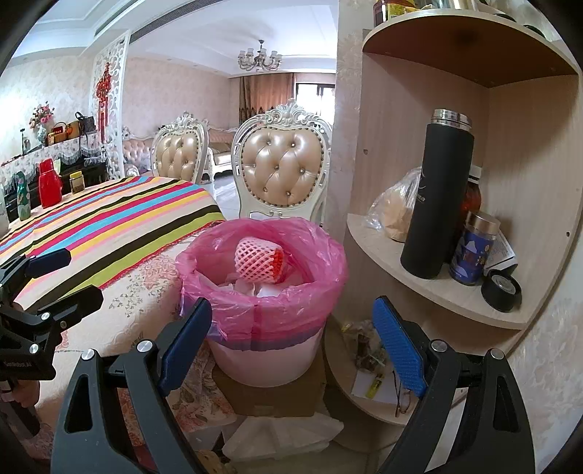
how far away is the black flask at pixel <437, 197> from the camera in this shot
9 in.
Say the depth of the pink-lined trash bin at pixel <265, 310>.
9 in.
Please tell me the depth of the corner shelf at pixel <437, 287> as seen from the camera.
10 in.
